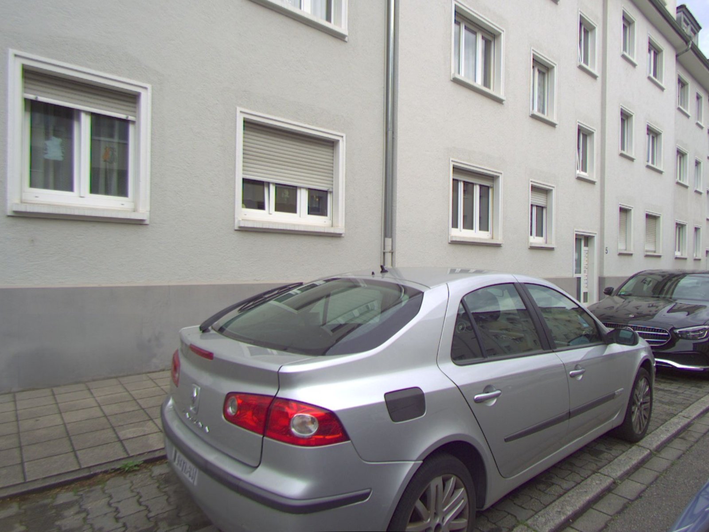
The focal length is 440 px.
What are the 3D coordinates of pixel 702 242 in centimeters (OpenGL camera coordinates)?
(1689, 110, -2070)

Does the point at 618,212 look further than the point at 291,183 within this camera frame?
Yes

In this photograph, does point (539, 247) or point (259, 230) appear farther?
point (539, 247)

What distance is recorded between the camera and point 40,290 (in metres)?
4.64

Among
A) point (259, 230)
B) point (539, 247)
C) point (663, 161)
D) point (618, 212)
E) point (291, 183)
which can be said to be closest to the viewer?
point (259, 230)

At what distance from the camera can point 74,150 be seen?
510 cm

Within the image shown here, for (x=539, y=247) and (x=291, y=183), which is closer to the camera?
(x=291, y=183)

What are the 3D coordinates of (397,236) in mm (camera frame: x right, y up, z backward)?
(759, 488, -7688)

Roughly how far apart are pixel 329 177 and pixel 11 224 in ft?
13.5

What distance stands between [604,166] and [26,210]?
46.3 ft

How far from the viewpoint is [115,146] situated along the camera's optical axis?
18.1 ft

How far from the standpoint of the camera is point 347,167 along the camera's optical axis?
284 inches

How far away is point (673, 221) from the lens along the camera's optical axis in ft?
56.1

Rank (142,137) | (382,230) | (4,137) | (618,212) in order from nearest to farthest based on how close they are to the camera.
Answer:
1. (4,137)
2. (142,137)
3. (382,230)
4. (618,212)

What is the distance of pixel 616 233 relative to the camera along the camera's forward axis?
13613mm

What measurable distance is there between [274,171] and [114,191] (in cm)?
212

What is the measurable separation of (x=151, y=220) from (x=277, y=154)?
204 centimetres

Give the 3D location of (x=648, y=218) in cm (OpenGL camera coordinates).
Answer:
(1050, 162, -1531)

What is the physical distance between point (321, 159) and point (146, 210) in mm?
2820

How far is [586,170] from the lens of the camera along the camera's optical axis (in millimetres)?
13023

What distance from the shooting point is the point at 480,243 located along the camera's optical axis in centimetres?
915

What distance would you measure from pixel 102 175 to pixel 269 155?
217 centimetres

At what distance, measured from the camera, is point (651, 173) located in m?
15.4
